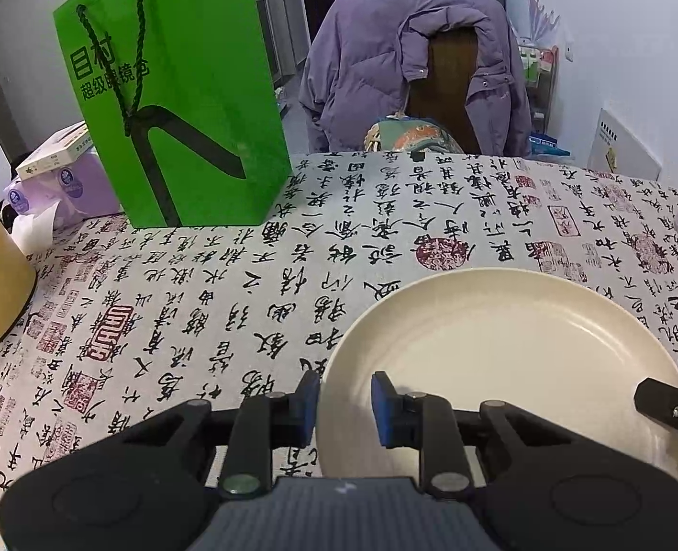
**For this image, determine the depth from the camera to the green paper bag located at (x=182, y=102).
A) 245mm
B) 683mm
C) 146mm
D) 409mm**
A) 245mm

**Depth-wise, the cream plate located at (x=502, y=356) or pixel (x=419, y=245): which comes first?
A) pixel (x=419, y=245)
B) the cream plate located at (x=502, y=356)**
B) the cream plate located at (x=502, y=356)

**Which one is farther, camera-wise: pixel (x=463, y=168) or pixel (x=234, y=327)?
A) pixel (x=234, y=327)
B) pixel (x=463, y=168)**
B) pixel (x=463, y=168)

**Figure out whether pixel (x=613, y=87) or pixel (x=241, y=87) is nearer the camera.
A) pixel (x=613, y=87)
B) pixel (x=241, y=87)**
B) pixel (x=241, y=87)

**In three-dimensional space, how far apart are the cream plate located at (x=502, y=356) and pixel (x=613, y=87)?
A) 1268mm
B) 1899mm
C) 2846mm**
A) 1268mm

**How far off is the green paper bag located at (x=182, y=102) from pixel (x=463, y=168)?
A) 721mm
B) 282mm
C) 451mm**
B) 282mm

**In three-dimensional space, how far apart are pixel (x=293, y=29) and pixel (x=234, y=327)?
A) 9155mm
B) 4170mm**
B) 4170mm

